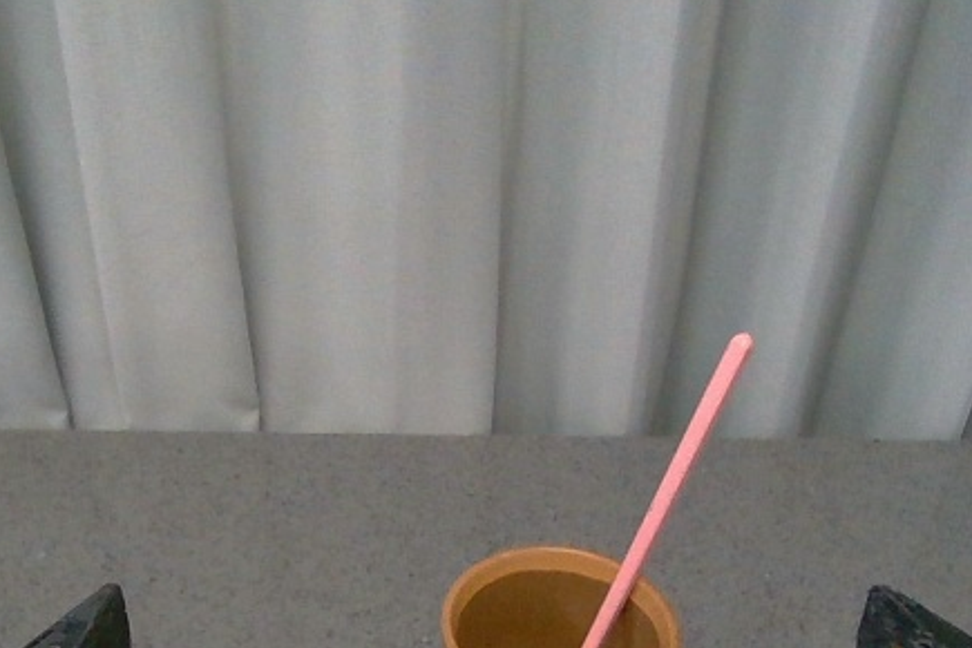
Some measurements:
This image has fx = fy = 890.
Query: How long is a straight line from the fingertips to the salmon-pink chopstick in inches? No need to be exact.
Result: 10 in
